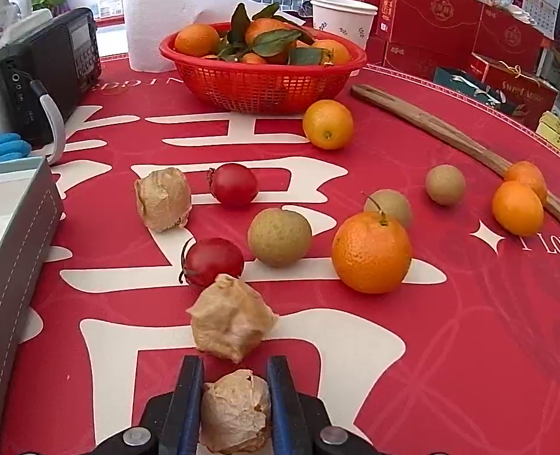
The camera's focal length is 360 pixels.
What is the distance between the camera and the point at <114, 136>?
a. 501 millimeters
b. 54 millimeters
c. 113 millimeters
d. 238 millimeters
d

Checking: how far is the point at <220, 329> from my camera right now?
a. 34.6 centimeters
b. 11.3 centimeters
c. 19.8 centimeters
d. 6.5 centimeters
b

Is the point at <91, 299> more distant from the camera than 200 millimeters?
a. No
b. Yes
a

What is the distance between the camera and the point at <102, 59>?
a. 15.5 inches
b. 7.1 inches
a

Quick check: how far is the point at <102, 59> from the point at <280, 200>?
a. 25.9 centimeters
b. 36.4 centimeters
b

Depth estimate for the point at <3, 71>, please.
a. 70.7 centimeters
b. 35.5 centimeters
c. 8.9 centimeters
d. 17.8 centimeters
d

